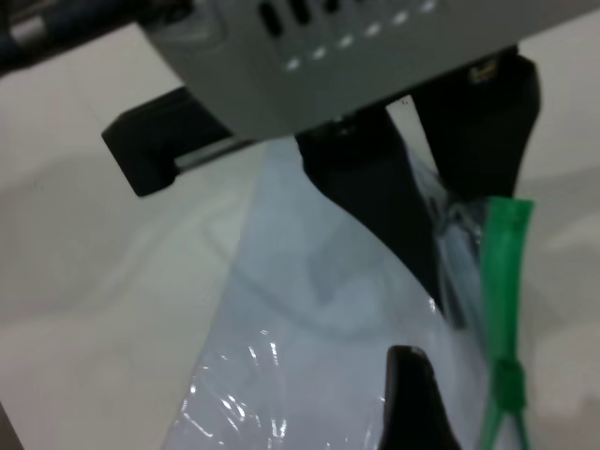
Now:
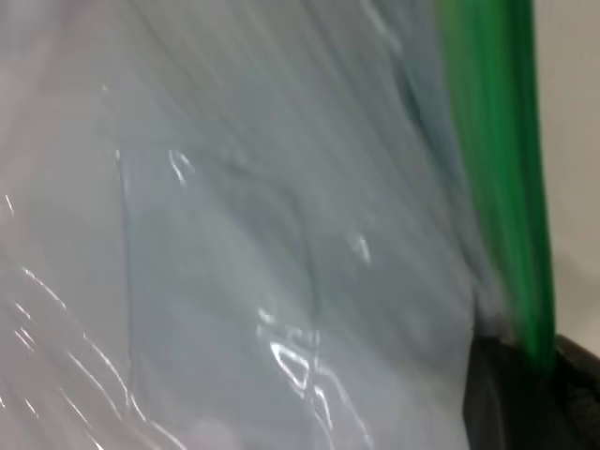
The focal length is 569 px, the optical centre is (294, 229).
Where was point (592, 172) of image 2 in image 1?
out of view
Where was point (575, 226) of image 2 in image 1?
out of view
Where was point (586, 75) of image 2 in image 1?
out of view
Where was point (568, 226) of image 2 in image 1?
out of view
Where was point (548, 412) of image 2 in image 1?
on the gripper
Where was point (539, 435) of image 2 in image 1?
on the gripper
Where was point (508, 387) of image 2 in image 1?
on the gripper
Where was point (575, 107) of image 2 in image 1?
out of view
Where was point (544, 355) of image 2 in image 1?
on the gripper
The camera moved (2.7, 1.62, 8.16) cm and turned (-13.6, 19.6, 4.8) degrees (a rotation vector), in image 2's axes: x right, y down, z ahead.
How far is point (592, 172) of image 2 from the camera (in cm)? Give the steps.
Same point in image 1: out of view, so can't triangulate
Depth by eye ≈ 20.2 cm
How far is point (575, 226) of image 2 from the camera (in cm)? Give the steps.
Same point in image 1: out of view, so can't triangulate
Depth by eye ≈ 20.2 cm
